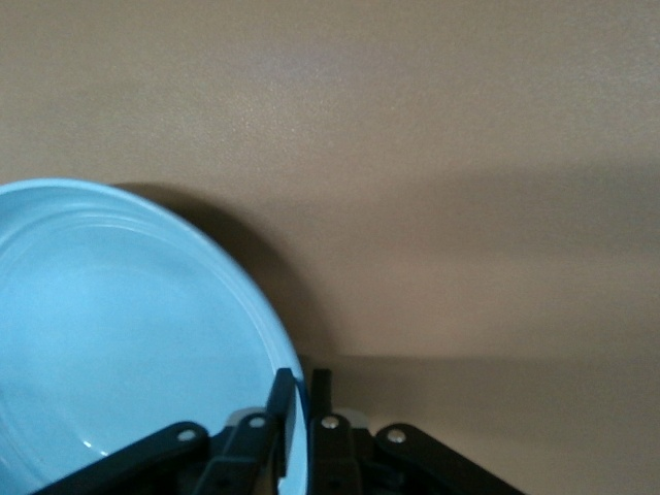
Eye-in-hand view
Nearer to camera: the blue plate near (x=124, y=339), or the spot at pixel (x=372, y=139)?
spot at pixel (x=372, y=139)
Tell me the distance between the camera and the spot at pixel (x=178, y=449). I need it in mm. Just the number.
104
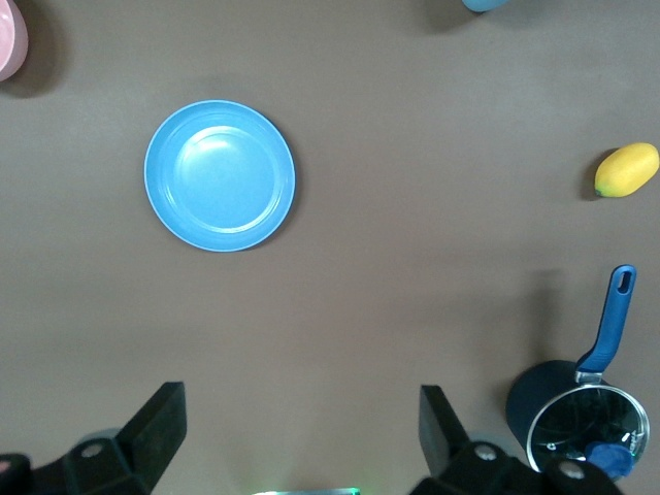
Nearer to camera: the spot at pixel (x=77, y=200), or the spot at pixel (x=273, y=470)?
spot at pixel (x=77, y=200)
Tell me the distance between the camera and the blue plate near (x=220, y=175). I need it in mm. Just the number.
548
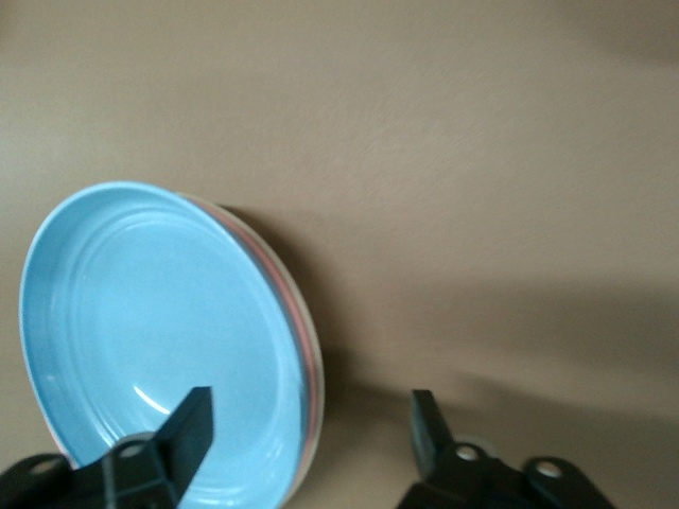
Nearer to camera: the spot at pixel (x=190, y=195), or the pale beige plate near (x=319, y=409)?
pale beige plate near (x=319, y=409)
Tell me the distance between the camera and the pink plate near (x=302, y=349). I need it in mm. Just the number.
186
